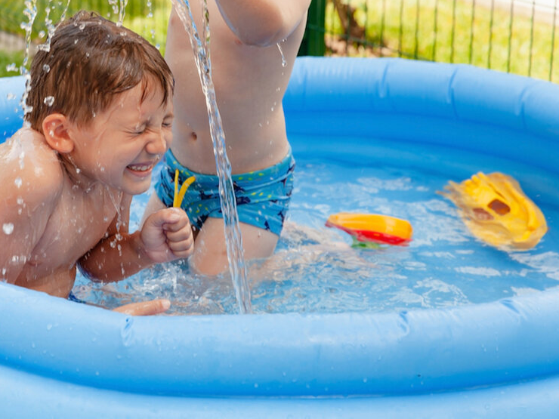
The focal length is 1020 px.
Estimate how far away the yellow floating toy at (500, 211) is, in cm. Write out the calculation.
Edge pixels: (472, 176), (531, 248)
Actual size ≈ 32.8 cm
Size in the image = sqrt((531 - 472)^2 + (248 - 176)^2) = 93 px
Distance = focal length * actual size / size in the image = 1020 * 32.8 / 93 = 359.7 cm
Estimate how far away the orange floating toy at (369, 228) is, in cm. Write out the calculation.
Edge pixels: (325, 223), (412, 232)
Actual size ≈ 29.4 cm
Size in the image = sqrt((412 - 325)^2 + (232 - 223)^2) = 87 px
Distance = focal length * actual size / size in the image = 1020 * 29.4 / 87 = 344.7 cm
